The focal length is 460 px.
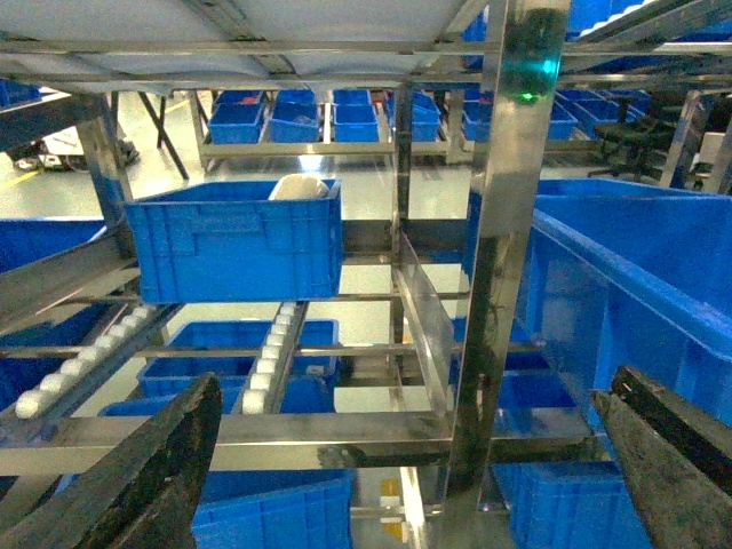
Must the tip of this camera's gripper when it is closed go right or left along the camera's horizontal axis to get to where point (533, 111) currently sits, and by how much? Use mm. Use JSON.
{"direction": "right", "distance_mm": 90}

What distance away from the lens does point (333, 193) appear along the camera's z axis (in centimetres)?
77.3

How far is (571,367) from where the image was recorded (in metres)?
0.474

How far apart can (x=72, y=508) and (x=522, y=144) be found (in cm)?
30.1

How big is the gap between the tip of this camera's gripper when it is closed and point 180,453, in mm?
48

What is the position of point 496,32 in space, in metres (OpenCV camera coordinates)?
(0.072, -0.155, 0.281)

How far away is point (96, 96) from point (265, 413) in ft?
2.587

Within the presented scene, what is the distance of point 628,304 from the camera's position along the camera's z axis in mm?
359

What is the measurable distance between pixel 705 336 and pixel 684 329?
0.051 ft

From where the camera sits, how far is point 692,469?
0.078 metres

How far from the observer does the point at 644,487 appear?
9.1 cm

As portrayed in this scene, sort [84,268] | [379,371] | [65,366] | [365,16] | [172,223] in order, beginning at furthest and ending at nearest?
[379,371] → [84,268] → [172,223] → [65,366] → [365,16]

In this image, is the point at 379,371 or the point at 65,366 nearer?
the point at 65,366

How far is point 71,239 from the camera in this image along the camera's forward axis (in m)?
1.169

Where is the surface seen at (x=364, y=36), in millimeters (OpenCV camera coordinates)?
(-14, -258, 475)

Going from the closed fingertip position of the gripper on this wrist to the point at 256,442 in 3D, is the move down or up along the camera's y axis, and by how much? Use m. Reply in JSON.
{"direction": "down", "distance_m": 0.125}

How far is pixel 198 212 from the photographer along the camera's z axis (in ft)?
2.250

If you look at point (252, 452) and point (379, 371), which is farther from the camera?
point (379, 371)

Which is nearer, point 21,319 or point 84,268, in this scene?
point 21,319

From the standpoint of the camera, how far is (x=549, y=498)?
2.280ft

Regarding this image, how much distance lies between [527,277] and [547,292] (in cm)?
6.6

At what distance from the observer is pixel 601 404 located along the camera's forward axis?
0.355 ft

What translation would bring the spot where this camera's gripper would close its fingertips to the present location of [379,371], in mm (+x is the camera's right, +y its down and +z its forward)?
(-4, 228, 1281)

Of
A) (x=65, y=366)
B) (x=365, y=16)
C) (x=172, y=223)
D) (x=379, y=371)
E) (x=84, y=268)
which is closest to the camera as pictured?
(x=365, y=16)

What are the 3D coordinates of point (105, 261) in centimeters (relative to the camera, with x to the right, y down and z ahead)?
(-60.2, -5.7, 102.5)

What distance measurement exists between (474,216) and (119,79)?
64.3 cm

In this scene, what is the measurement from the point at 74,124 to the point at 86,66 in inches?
11.96
